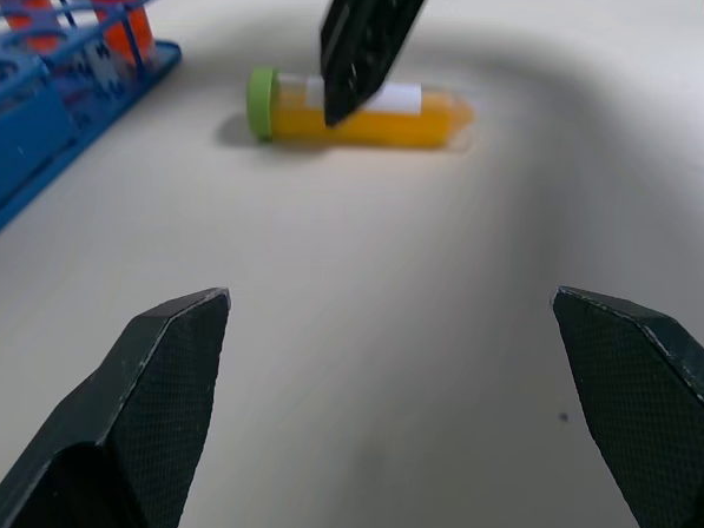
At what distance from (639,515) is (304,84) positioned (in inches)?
8.18

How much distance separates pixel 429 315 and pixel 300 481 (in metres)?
0.070

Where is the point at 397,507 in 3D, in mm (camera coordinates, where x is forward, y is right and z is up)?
(118, 12, -62)

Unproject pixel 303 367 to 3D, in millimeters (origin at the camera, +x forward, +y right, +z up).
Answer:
(148, -15, -32)

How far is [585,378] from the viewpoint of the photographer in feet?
0.292

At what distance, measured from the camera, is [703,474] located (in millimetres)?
60

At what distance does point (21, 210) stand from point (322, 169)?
13.5 centimetres

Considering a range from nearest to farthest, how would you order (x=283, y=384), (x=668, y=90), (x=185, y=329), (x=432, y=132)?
(x=185, y=329) → (x=283, y=384) → (x=432, y=132) → (x=668, y=90)

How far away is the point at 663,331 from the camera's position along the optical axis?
0.232 ft

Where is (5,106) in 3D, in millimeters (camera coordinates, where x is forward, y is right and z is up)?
(193, -145, 66)

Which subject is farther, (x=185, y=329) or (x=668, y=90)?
(x=668, y=90)

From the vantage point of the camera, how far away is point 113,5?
0.252m

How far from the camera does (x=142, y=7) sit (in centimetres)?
27.0

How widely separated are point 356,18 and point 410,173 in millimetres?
71

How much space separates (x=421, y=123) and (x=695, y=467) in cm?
19.2

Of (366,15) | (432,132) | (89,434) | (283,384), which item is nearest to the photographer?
(89,434)

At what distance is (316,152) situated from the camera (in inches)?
9.20

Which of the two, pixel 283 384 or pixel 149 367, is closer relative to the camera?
pixel 149 367

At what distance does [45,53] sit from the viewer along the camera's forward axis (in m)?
0.209

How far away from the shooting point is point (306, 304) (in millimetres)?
166

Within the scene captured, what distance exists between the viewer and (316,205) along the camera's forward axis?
20.5 centimetres

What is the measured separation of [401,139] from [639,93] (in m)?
0.160

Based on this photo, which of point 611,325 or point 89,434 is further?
point 611,325
